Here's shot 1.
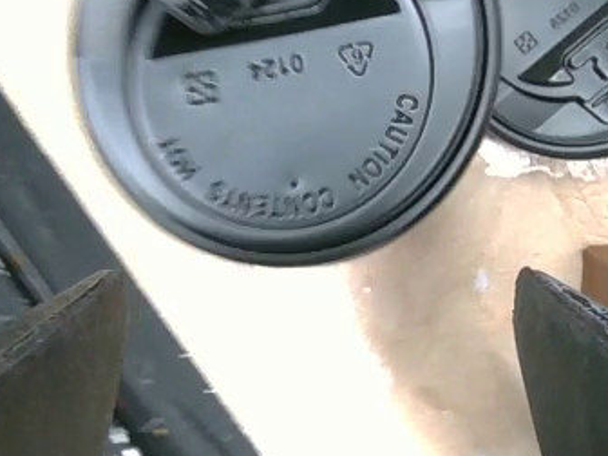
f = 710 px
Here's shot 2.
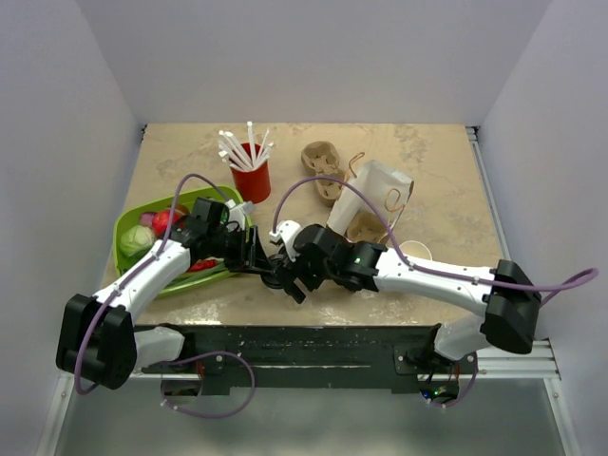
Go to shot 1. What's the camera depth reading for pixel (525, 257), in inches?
About 10.2 inches from the camera.

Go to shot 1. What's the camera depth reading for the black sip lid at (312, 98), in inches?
5.4 inches from the camera.

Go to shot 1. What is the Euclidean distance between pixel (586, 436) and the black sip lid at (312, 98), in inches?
3.0 inches or so.

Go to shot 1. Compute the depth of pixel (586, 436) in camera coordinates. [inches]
Pixel (586, 436) sits about 4.2 inches away.

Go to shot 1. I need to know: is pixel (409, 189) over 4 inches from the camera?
yes

